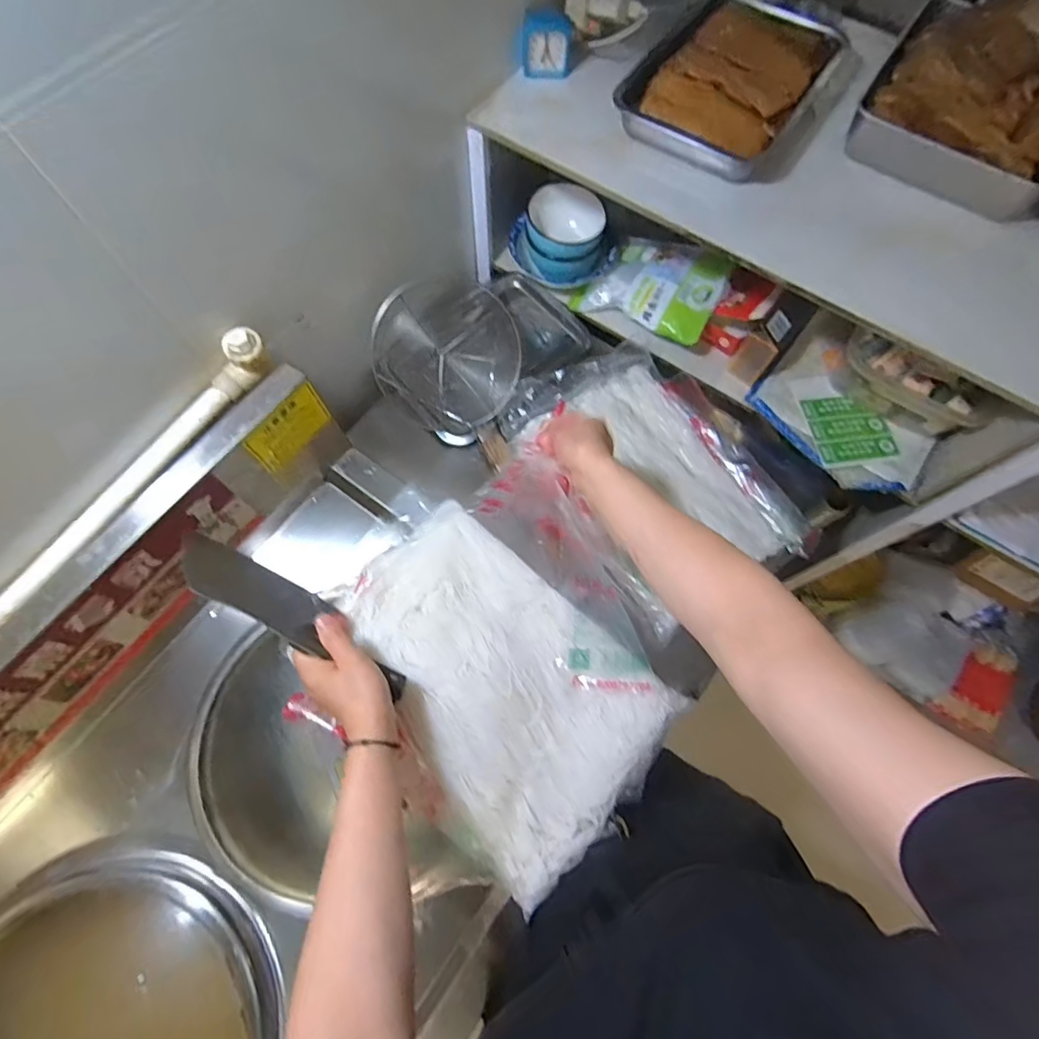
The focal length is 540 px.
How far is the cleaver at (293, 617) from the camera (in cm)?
52.0
